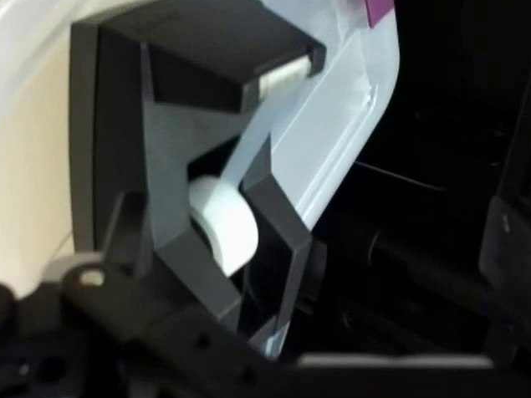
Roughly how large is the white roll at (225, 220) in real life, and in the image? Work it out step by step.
Physical size ≈ 3.6 cm
Edge pixels: (201, 176), (248, 262)
Apparent size = √((248 − 201)² + (262 − 176)²) = 98 px
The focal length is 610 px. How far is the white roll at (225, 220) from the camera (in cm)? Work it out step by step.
Distance = focal length × physical size ÷ apparent size = 610 × 3.6 ÷ 98 = 22.4 cm
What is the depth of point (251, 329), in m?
0.23
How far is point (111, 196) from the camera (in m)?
0.20
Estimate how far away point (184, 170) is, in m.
0.19
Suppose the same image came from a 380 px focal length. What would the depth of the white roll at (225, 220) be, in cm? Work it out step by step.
Distance = focal length × physical size ÷ apparent size = 380 × 3.6 ÷ 98 = 14.0 cm
